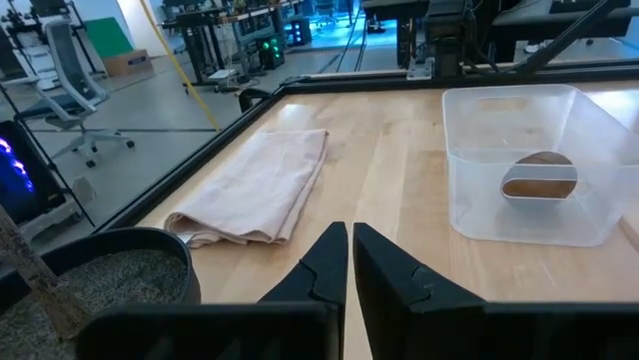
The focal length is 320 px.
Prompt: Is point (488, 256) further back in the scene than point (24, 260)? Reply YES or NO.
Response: YES

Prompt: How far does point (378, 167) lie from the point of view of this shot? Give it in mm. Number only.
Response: 427

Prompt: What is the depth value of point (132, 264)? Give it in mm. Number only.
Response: 198

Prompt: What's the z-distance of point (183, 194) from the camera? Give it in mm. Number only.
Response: 433

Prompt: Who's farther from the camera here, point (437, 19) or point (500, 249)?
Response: point (437, 19)

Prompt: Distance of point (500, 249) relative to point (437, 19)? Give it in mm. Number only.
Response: 503

